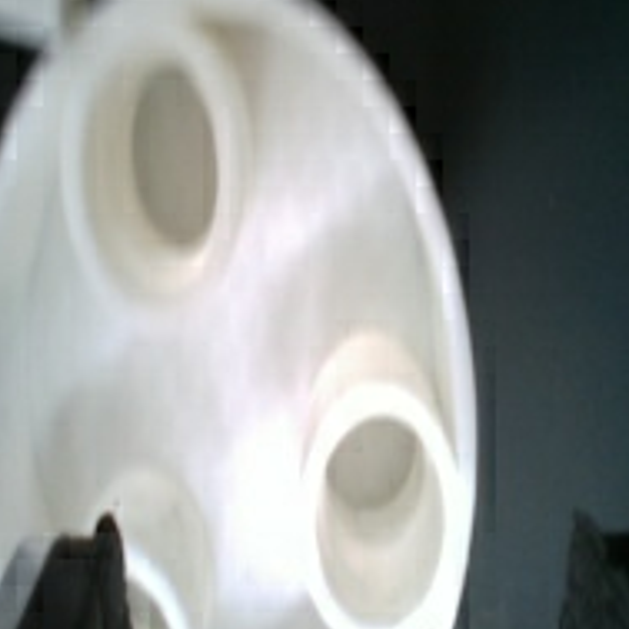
Prompt: What is the distance between the camera and the spot at (467,151) in centimetres? Answer in JSON.
Response: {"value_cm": 12.5}

Prompt: What is the distance between the camera and the spot at (597,4) in centimetres? Answer in JSON.
Response: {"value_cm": 11.9}

Prompt: What is the distance between the camera and the spot at (560,424) in centimetres? Answer in JSON.
Response: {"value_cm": 13.5}

